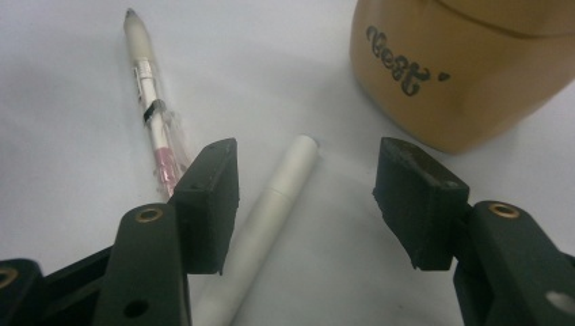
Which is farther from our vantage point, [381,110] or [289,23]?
[289,23]

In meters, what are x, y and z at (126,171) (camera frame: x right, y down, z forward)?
(-0.071, 0.004, 0.131)

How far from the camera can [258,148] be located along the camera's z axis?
13.1 centimetres

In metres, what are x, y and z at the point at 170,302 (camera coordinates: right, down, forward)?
(-0.019, 0.022, 0.047)

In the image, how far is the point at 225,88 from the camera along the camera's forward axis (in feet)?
0.49

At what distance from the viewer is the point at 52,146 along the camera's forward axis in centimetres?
14.1

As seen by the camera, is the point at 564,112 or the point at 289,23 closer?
the point at 564,112

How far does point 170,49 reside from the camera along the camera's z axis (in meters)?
0.17

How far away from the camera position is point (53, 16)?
192 mm

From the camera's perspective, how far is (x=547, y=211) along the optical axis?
10.8 cm

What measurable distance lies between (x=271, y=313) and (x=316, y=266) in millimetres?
22

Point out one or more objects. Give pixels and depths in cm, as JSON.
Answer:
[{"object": "desk", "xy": [61, 102], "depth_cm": 15.4}, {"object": "plain white capped pen", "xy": [271, 224], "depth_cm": 10.8}]

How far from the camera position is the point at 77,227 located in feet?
0.39

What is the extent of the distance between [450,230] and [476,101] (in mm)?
45

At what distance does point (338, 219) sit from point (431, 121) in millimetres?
50

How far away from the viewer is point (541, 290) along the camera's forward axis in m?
0.05

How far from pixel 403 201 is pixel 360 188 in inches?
1.41

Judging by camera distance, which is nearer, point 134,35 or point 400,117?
point 400,117
